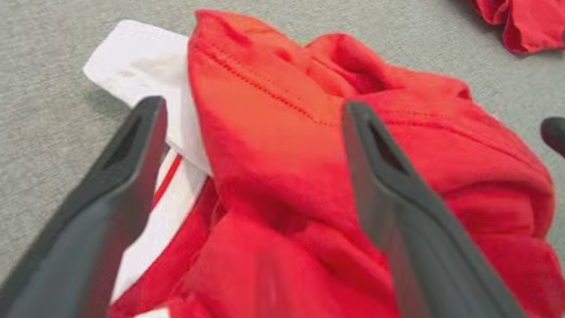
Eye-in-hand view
How far off is pixel [264, 205] from whoever took this picture? [centimetres] Round it.
18 centimetres
Tell me the distance from the viewpoint to pixel [520, 238]. [centimetres] Round it.
19 centimetres
Give the depth of the garment at [287, 159] relative to the camera. [centimetres] Round it.
17 centimetres
